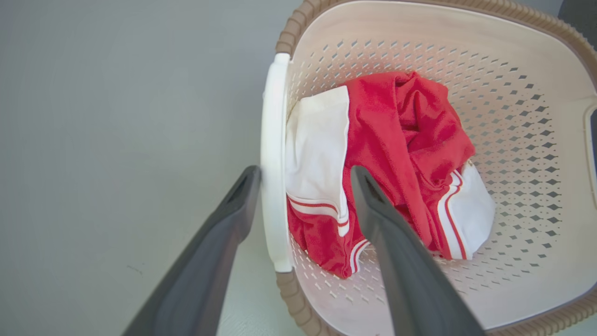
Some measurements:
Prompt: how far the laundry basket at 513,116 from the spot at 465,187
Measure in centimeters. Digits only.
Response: 9.6

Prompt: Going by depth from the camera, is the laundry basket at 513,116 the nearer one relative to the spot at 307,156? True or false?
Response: false

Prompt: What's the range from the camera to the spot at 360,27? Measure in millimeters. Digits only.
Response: 164

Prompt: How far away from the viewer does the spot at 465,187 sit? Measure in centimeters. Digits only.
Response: 21.5

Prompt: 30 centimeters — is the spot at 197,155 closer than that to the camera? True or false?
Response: true

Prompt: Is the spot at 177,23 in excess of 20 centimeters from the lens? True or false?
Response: true

